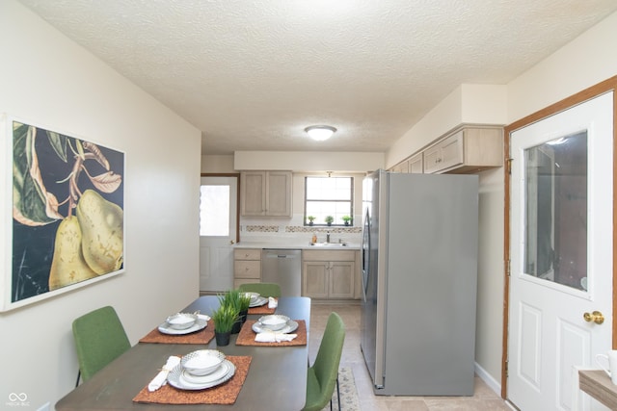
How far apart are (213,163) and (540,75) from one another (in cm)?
460

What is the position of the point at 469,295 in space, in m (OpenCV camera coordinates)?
(1.26, 0.71, 2.45)

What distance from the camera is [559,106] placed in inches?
73.9

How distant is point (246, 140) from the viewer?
429 cm

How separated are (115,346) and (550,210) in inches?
109

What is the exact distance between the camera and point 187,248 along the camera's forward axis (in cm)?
347

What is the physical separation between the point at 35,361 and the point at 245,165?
3.73m

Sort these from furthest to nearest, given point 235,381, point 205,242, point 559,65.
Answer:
point 205,242 → point 559,65 → point 235,381

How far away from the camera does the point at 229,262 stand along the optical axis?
5.34 metres

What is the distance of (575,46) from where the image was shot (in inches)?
69.9

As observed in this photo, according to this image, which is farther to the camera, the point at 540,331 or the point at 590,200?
the point at 540,331

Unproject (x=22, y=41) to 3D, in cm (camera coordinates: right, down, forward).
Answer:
(-140, -81, 154)

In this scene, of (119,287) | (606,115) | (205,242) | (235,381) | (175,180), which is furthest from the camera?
(205,242)

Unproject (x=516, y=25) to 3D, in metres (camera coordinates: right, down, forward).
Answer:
(1.09, -0.94, 1.64)

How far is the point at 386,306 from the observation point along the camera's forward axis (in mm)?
2439

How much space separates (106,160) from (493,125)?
2.83m

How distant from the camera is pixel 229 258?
5344mm

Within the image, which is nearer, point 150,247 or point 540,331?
point 540,331

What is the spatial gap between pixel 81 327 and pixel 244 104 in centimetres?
209

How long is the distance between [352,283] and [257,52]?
373cm

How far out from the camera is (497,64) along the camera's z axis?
6.87ft

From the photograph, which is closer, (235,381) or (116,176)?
(235,381)

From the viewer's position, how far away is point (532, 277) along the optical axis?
213cm
